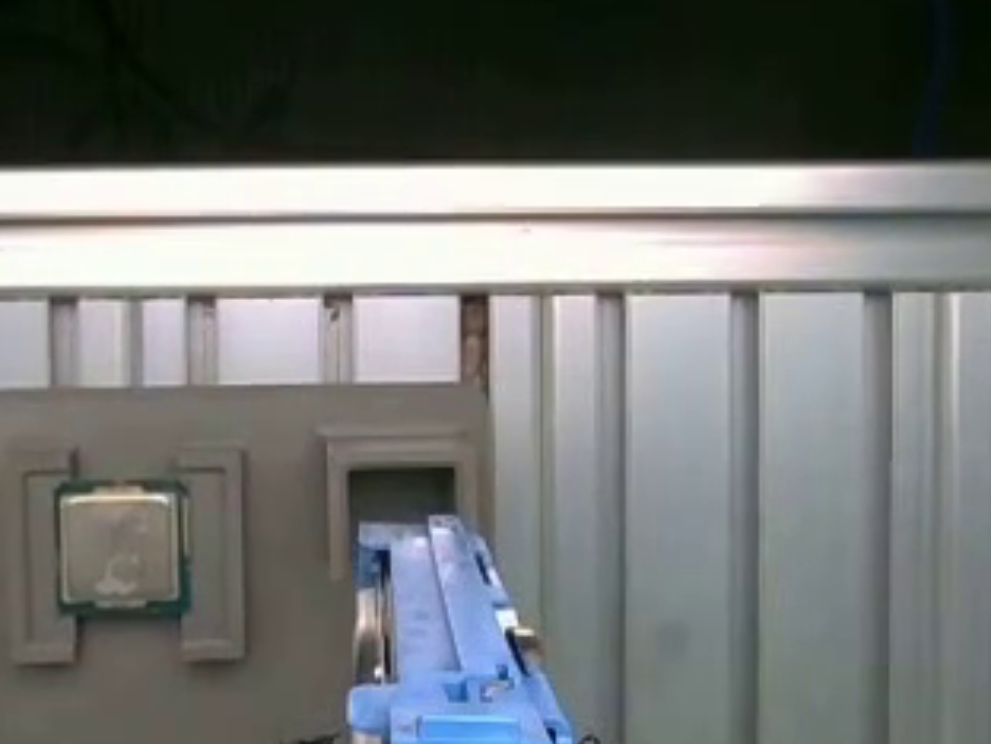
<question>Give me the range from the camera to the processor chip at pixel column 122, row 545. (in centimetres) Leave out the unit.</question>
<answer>34.5</answer>
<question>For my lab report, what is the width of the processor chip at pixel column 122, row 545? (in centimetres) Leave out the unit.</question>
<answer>3.5</answer>
